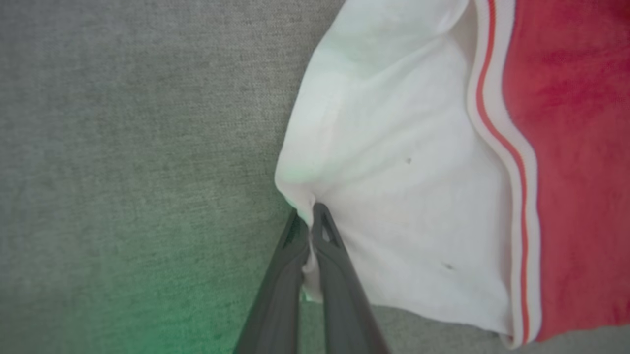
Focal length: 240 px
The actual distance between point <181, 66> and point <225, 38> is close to 2.0 centimeters.
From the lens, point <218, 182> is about 8.5 centimeters away.
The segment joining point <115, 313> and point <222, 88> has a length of 8.5 centimeters.
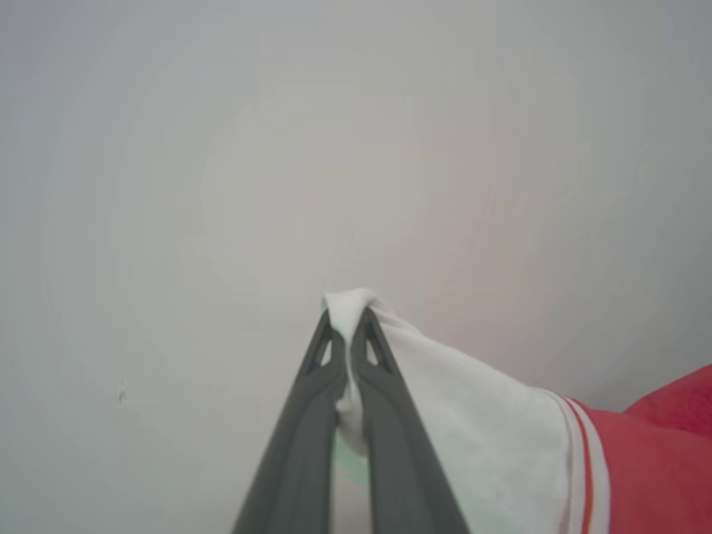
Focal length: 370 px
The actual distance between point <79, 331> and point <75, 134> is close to 16.7 centimeters.
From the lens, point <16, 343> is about 29.4 centimeters away.
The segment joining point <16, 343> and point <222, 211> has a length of 20.3 centimeters.
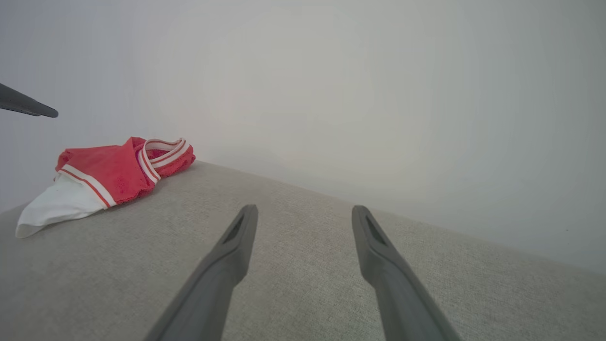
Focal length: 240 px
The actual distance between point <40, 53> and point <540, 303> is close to 115.4 centimeters.
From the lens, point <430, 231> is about 28.0 centimeters away.
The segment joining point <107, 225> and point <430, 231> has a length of 39.4 centimeters.
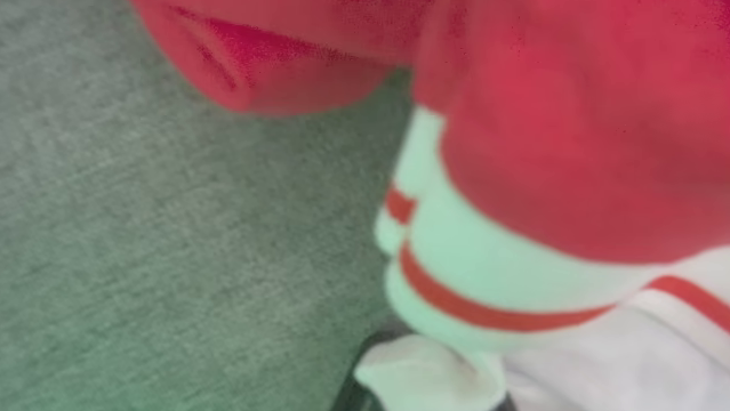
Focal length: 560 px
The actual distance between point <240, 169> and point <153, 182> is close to 1.4 centimeters.
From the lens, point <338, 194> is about 9.5 centimeters away.
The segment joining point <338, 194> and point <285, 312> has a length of 2.2 centimeters.
